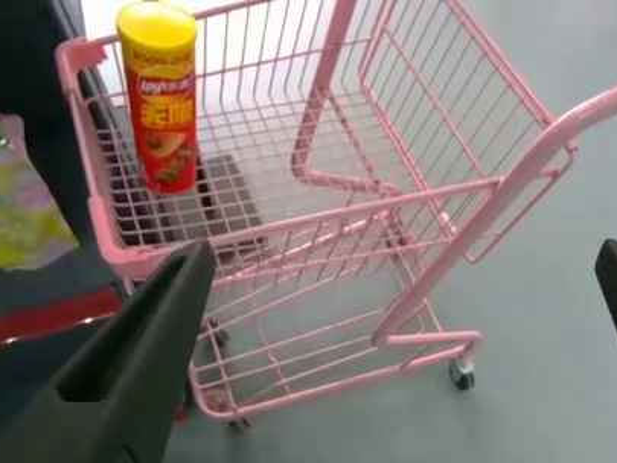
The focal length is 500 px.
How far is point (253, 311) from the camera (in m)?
1.14
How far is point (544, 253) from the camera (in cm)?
137.6
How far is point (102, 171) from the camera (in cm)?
52.8
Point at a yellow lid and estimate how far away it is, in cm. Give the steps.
Pixel: (156, 25)
Edges: (116, 25), (195, 25)
Apparent size = 195 - 116 = 79 px
Physical size ≈ 6.7 cm
Depth = focal length × physical size / apparent size = 500 × 6.7 / 79 = 42.4 cm
